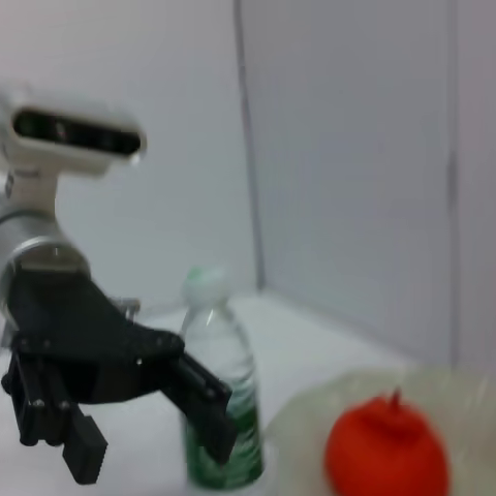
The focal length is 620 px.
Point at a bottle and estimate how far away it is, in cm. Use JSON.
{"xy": [245, 436], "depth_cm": 44.0}
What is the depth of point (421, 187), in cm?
62.1
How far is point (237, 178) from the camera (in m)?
0.95
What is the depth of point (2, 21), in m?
0.79
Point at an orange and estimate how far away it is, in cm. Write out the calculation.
Pixel: (385, 455)
Endpoints: (327, 442), (441, 442)
Apparent span = 441 - 327 = 114 px
Real span ≈ 7.8 cm
Depth = focal length × real span / apparent span = 620 × 7.8 / 114 = 42.4 cm
